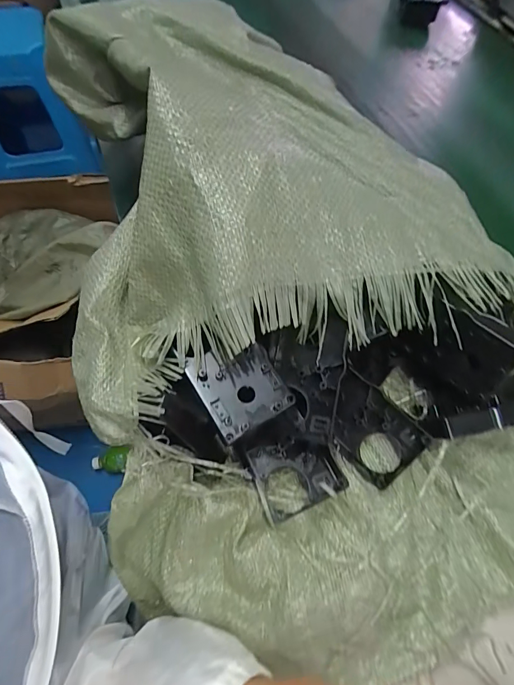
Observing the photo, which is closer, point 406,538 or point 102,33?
point 406,538

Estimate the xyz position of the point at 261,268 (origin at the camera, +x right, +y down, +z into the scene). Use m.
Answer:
(0.003, -0.048, 0.242)

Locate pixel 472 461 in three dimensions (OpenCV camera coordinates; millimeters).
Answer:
(185, 102, 318)

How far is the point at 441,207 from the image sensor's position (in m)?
0.341

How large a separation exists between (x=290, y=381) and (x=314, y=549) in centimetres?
12.5

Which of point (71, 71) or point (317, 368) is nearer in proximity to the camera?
point (317, 368)

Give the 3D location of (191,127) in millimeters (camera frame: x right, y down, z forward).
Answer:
(-43, -141, 244)

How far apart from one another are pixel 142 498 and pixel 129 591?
11.4 cm

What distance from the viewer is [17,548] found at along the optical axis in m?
0.204

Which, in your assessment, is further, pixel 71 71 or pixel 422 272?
pixel 71 71

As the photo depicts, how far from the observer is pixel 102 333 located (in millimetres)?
267

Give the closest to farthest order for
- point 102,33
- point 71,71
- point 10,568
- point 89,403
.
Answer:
1. point 10,568
2. point 89,403
3. point 102,33
4. point 71,71

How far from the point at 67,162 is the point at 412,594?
1670mm

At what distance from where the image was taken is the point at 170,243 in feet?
0.838

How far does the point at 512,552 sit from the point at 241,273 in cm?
27.4

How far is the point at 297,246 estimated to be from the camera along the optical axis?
253 mm

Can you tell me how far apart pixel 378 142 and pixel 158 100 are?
0.781 feet

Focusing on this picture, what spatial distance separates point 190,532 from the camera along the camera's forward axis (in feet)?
0.864

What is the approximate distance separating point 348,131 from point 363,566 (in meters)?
0.385

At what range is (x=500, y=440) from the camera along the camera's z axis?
0.328 m

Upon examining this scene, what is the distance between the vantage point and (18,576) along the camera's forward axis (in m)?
0.203

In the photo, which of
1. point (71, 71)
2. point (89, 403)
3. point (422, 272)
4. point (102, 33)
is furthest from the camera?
point (71, 71)

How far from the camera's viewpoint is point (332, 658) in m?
0.251
